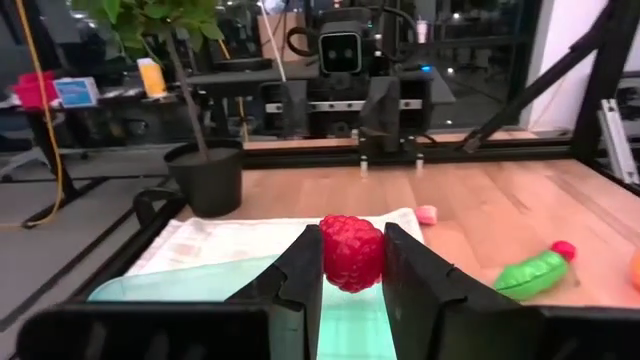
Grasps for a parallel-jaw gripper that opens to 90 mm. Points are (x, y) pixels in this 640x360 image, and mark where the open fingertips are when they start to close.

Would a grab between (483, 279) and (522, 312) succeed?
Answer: No

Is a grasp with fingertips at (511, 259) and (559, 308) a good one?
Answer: Yes

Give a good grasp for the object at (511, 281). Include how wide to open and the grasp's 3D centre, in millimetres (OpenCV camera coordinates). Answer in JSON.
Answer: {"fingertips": [[495, 270], [570, 292]], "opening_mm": 66, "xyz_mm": [214, 100, 330]}

